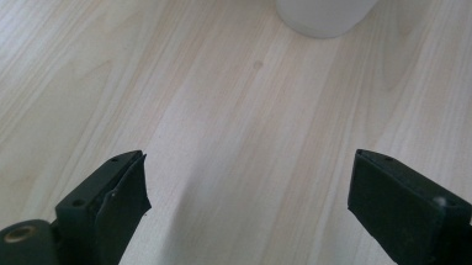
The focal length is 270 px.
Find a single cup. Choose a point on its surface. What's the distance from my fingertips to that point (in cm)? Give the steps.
Where the fingertips would meet: at (244, 165), depth ≈ 11.4 cm
Single cup: at (325, 15), depth ≈ 17.1 cm
Ahead = object depth - fingertip depth = 17.1 - 11.4 = 5.7 cm
Right of the fingertips ≈ 5.7 cm
Down from the fingertips ≈ -9.3 cm
Distance = sqrt(ahead^2 + right^2 + down^2) = sqrt(5.7^2 + 5.7^2 + (-9.3)^2) = 12.3 cm
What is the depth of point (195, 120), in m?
0.159
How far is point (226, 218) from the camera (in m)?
0.145
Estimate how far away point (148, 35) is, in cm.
17.4
